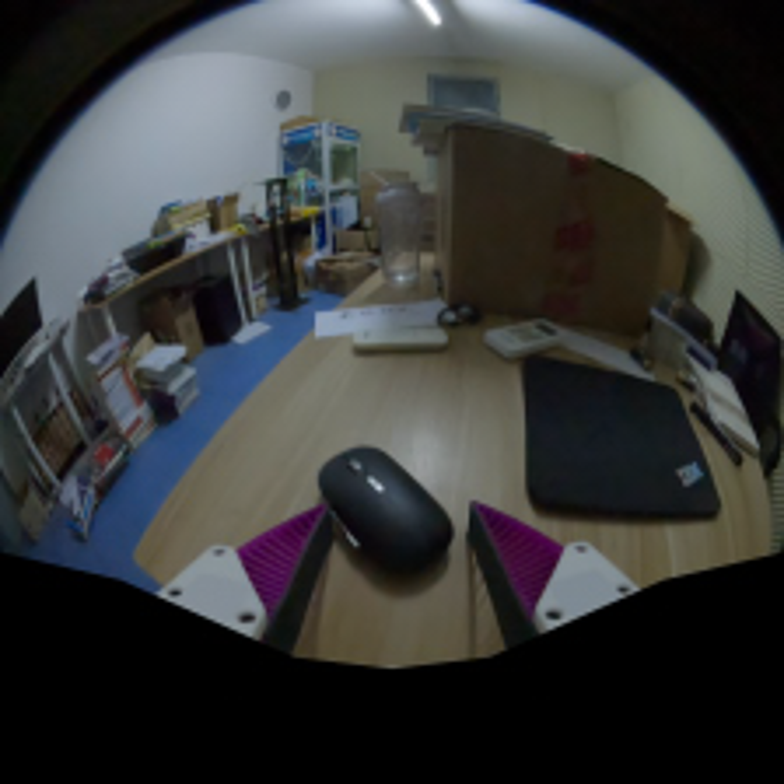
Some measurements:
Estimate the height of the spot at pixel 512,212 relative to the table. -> Its height is 0.173 metres.
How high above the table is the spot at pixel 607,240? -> Its height is 0.168 metres.
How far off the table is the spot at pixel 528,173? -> Its height is 0.243 metres.
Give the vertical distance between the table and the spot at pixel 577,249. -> It's 0.136 metres up.
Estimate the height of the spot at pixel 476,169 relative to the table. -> Its height is 0.233 metres.
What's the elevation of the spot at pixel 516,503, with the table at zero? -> It's 0.000 metres up.
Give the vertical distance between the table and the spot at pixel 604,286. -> Its height is 0.085 metres.
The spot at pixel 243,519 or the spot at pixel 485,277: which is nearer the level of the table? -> It's the spot at pixel 243,519.
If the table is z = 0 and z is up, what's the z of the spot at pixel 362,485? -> It's 0.025 metres up.
